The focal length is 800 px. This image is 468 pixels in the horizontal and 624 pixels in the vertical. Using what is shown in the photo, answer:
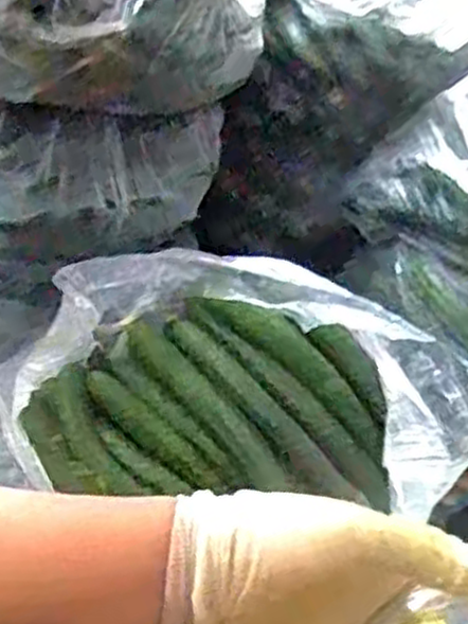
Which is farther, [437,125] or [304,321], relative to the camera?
[437,125]

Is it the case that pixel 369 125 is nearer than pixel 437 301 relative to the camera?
No

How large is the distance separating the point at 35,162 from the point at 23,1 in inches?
6.47

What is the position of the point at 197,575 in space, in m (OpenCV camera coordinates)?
(-0.015, 0.112, 0.335)

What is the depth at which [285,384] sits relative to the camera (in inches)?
34.15

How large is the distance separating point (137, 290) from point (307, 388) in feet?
0.687

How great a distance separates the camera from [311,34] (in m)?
1.140

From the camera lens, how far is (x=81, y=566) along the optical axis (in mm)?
320

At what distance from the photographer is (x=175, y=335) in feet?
2.851

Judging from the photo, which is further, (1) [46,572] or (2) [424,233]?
(2) [424,233]

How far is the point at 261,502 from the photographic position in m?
0.354

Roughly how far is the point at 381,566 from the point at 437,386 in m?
0.516

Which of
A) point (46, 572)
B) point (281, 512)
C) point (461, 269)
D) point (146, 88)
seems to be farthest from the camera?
point (461, 269)

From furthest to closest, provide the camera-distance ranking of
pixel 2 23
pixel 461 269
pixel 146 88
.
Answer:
pixel 461 269 → pixel 146 88 → pixel 2 23

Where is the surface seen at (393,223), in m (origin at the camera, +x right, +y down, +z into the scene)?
(0.202, -0.112, 1.068)

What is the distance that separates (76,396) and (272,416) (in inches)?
8.33

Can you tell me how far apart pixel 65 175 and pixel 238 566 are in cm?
64.3

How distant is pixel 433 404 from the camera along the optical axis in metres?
0.835

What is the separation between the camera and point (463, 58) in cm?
119.0

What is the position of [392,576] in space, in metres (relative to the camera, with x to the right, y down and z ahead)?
(0.067, 0.113, 0.344)

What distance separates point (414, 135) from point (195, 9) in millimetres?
414

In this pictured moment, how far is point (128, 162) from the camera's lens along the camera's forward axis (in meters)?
0.938

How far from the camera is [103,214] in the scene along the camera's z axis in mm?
909
